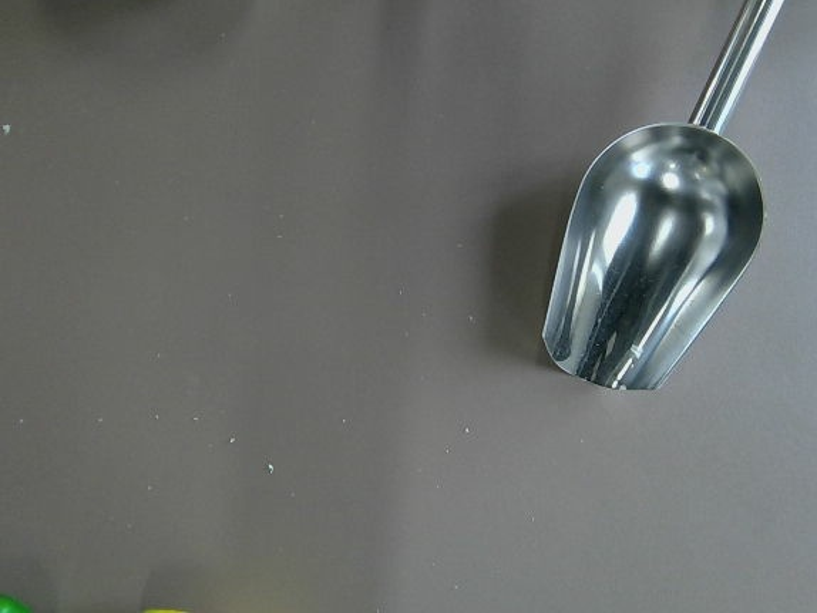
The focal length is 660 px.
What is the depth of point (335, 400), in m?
0.38
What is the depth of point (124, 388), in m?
0.38
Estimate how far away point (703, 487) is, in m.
0.37
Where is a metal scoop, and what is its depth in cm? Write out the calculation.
Pixel: (665, 221)
Endpoints: (627, 134), (762, 224)
Apparent size = √((762 − 627)² + (224 − 134)²) = 162 px
Actual size ≈ 8.3 cm
Distance from the camera = focal length × actual size / apparent size = 660 × 8.3 / 162 = 33.8 cm
